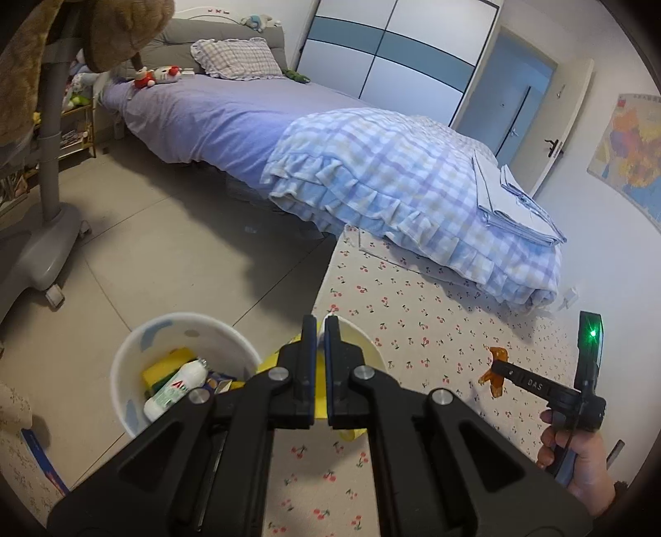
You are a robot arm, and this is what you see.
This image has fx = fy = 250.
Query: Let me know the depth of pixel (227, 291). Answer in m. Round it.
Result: Roughly 0.67 m from the viewpoint.
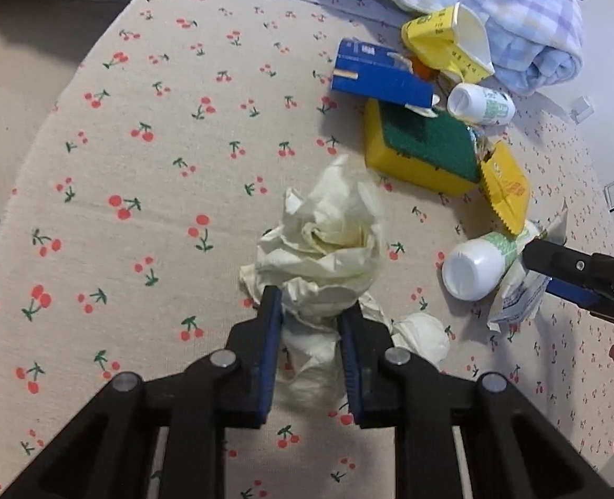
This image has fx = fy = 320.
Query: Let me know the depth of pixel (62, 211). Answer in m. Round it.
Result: Roughly 0.13 m from the viewpoint.
